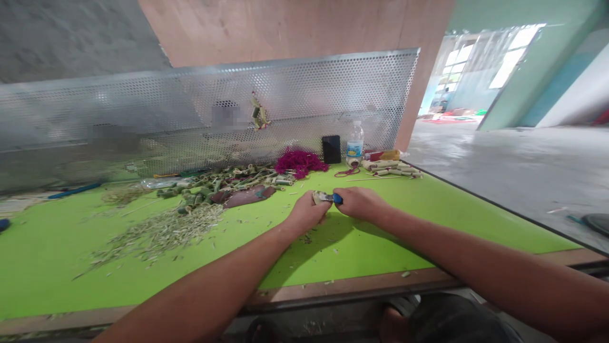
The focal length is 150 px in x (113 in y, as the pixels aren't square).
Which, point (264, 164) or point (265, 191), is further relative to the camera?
point (264, 164)

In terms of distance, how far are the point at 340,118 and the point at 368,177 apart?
0.347m

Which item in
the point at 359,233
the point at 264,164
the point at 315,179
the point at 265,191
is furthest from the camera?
the point at 264,164

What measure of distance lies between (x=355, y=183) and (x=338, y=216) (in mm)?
207

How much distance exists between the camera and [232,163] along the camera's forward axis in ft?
2.522

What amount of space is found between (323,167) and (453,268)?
0.507 metres

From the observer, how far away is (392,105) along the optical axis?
612 mm

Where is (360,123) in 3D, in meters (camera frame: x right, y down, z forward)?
(0.234, -0.265, 0.612)

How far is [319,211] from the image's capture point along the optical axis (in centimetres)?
30.2

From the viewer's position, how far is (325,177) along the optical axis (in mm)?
605

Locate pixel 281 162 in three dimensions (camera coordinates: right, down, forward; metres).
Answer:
(-0.091, -0.058, 0.649)

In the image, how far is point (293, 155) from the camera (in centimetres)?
65.2

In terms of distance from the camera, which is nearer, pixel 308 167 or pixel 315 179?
pixel 315 179

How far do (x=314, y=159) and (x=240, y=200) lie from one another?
357 mm

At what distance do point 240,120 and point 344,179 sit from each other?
45.03 inches

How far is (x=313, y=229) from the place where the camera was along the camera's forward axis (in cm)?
34.6

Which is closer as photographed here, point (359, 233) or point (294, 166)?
point (359, 233)

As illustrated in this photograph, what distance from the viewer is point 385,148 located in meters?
0.716

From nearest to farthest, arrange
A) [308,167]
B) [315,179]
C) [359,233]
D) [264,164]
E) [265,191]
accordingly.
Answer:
[359,233] → [265,191] → [315,179] → [308,167] → [264,164]

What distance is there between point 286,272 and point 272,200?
0.842 feet

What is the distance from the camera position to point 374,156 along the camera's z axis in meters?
0.670

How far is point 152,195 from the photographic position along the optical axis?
0.624 meters

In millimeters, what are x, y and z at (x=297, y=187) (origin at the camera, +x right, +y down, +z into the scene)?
(-22, 74, 550)
